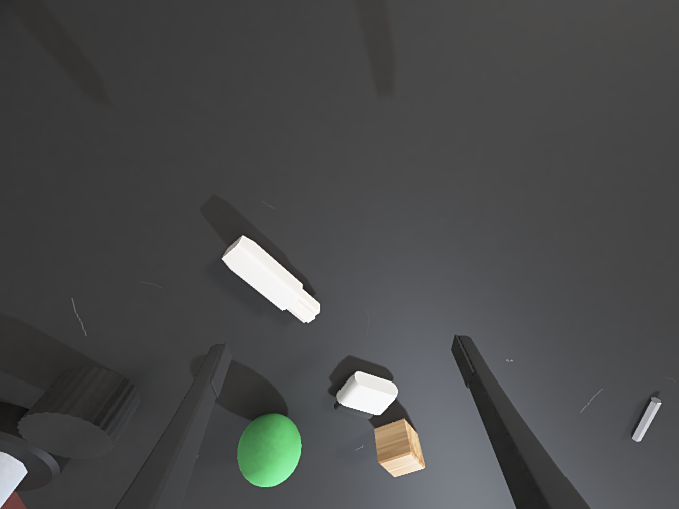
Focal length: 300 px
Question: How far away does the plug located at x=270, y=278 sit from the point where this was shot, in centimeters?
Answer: 14.4 cm

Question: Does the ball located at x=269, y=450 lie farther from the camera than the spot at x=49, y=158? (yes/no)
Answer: yes

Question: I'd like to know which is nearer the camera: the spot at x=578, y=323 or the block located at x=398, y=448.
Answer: the spot at x=578, y=323

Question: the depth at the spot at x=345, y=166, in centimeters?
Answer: 13.1 cm

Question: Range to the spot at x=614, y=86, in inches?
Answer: 4.6 in

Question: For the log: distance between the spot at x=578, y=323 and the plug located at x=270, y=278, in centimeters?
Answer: 18.4 cm

